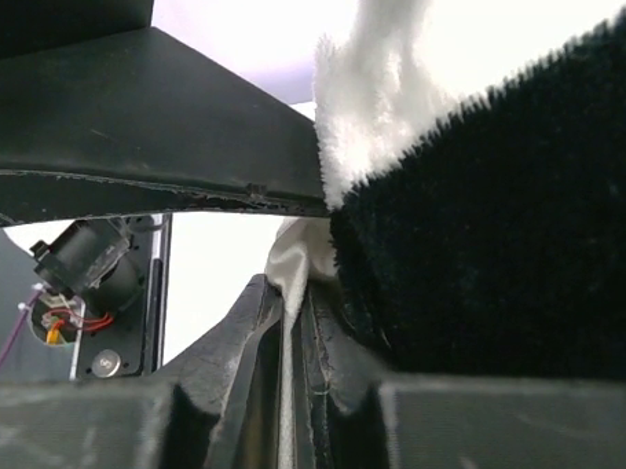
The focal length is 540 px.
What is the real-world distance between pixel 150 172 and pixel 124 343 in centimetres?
50.1

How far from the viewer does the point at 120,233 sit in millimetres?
521

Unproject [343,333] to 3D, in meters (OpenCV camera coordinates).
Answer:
(0.006, 0.018, 0.101)

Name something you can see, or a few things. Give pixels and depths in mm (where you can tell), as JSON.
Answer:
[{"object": "pillowcase", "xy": [549, 211]}, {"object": "pillow", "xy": [299, 263], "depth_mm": 115}]

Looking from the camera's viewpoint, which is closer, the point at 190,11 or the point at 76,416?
the point at 76,416

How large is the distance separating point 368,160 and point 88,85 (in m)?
0.055

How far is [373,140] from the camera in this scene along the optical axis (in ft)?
0.306

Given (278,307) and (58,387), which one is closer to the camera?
(58,387)

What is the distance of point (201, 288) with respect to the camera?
0.578m

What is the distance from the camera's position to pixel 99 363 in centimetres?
53.8

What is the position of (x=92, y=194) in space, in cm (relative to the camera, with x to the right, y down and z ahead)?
(-3.6, -0.7, 8.8)

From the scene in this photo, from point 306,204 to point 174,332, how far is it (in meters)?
0.490

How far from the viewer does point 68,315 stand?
1.875ft

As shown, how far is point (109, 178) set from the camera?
8.5 centimetres

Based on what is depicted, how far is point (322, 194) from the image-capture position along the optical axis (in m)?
0.101

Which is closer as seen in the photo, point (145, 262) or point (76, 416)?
point (76, 416)

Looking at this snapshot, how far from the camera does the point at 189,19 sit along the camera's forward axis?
2.163 feet
